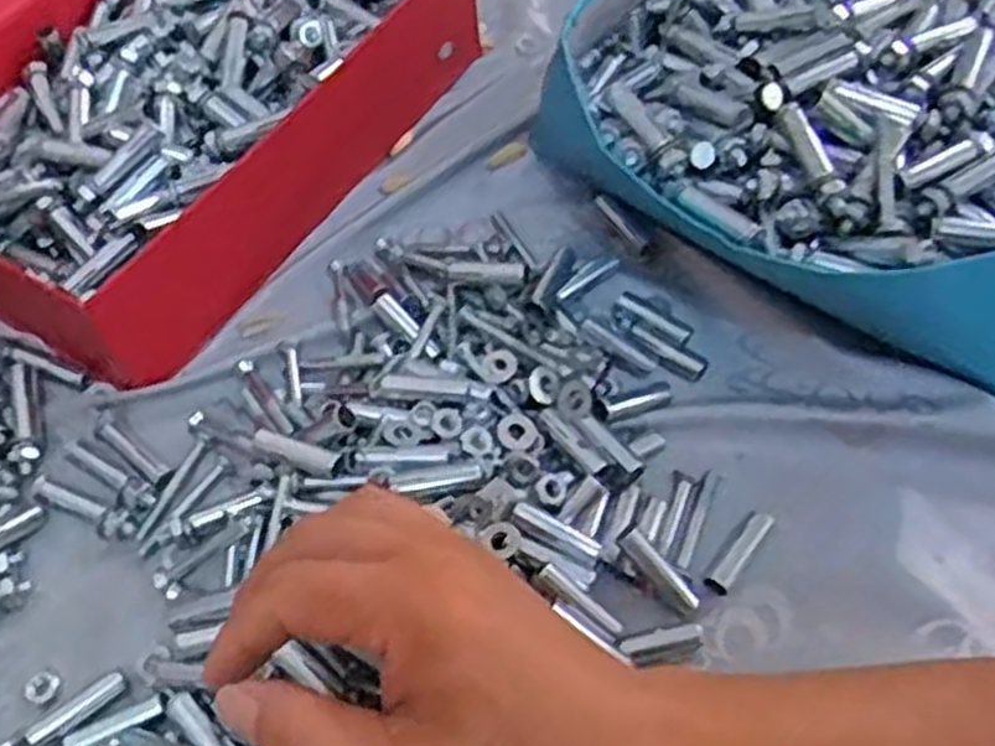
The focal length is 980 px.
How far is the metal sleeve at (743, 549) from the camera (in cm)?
40.8
